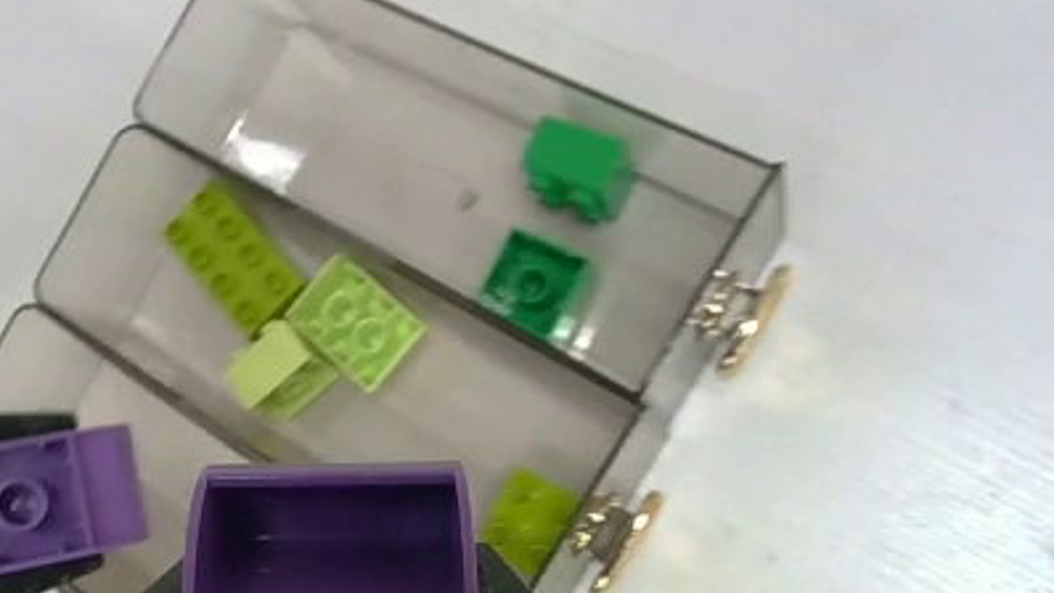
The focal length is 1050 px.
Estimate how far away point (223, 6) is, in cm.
40.0
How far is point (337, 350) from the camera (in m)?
0.391
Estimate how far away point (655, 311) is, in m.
0.365
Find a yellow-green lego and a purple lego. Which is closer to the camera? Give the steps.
Yellow-green lego: pixel (213, 234), depth ≈ 41.2 cm
Purple lego: pixel (327, 573), depth ≈ 13.0 cm
Compare the depths: 13.0 < 41.2
Closer to the camera: purple lego
